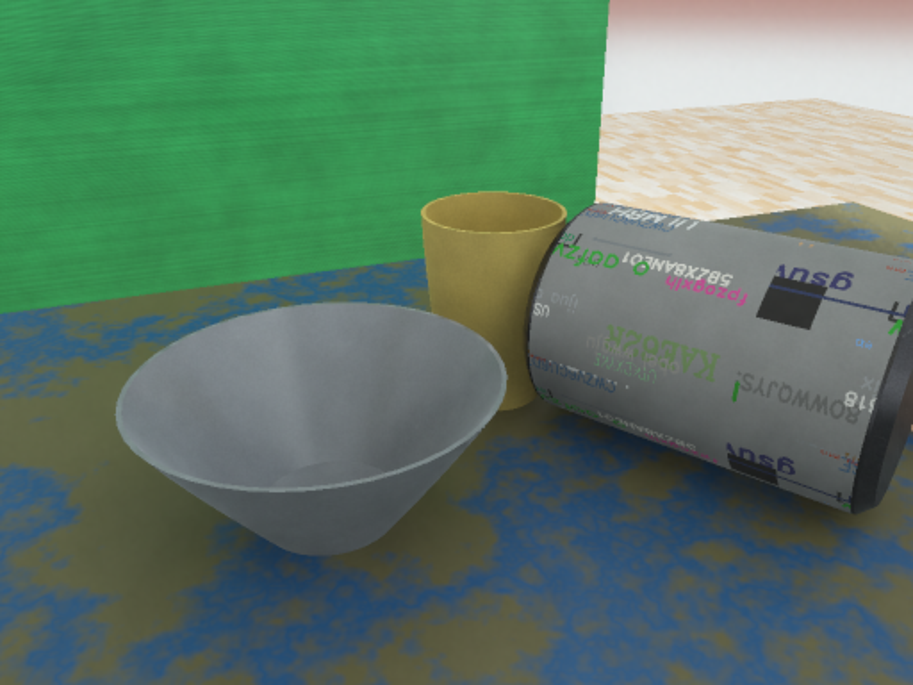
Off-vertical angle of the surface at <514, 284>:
5°
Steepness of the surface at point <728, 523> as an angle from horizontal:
0°
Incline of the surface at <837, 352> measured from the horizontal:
55°
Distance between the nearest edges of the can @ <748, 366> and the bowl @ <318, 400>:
0.020 meters
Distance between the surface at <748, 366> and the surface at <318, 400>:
0.133 meters
